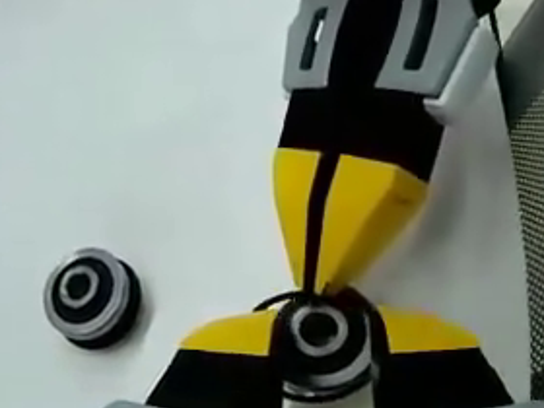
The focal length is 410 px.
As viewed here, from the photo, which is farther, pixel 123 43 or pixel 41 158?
pixel 123 43

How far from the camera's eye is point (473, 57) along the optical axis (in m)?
0.103

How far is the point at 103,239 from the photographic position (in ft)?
0.637

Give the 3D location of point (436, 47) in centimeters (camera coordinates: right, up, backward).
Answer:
(4.7, 4.5, -10.6)

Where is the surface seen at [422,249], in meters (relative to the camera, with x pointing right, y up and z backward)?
(0.063, -0.021, -0.166)

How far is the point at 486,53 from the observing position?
0.346ft

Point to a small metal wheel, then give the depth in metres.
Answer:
(323, 350), 0.125 metres

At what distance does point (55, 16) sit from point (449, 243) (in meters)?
0.472

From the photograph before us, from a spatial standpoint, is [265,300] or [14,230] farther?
[14,230]

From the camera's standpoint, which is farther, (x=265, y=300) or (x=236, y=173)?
(x=236, y=173)

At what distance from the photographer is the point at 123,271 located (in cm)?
16.2

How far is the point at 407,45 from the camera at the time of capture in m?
0.112

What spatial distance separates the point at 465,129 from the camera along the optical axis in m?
0.204

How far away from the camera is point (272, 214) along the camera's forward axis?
18.9 centimetres

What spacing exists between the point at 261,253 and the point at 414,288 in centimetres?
6.6

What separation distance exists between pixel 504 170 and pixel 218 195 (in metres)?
0.143

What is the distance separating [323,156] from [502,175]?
110 millimetres

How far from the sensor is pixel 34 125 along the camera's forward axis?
26.6 centimetres
